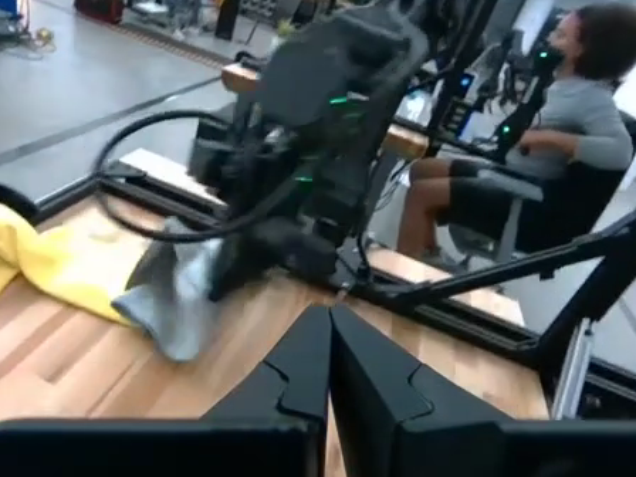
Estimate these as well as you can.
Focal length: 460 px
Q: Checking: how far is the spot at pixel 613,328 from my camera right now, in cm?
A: 284 cm
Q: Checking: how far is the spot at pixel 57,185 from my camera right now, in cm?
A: 216 cm
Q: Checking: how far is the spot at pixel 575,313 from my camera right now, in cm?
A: 64 cm
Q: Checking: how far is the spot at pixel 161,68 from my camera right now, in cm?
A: 415 cm
